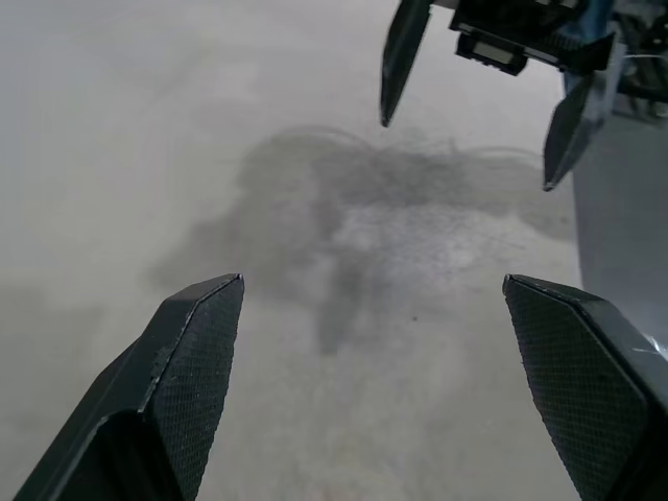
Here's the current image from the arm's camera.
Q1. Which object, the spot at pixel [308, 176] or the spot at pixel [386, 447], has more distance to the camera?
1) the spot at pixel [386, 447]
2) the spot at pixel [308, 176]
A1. 2

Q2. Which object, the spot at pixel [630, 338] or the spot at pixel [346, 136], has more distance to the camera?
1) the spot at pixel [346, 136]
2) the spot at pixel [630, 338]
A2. 1

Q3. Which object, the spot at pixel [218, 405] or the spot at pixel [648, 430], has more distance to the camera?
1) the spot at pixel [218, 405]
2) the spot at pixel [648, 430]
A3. 1

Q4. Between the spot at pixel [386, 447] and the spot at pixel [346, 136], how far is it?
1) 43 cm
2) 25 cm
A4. 2

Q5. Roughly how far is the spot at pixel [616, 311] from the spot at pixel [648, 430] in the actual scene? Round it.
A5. 2 cm

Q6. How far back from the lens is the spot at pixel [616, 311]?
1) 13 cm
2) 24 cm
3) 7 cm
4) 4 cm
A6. 3

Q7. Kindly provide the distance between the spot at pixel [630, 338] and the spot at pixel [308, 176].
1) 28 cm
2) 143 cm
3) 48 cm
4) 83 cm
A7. 1

